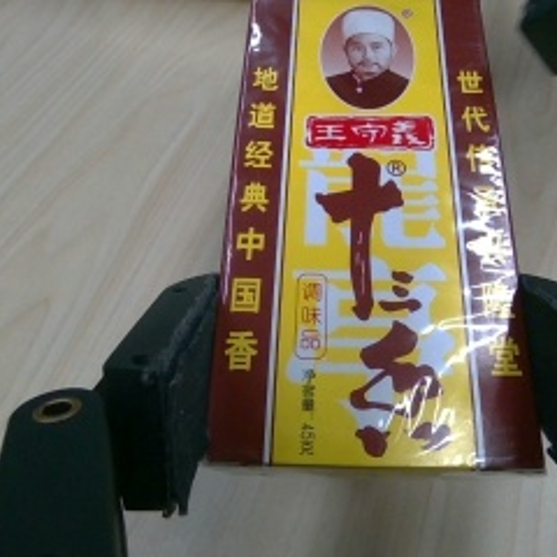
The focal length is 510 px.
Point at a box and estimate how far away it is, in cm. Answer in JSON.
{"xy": [372, 370], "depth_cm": 8.3}
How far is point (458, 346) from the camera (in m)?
0.08
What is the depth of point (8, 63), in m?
0.28
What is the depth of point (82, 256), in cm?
20.2
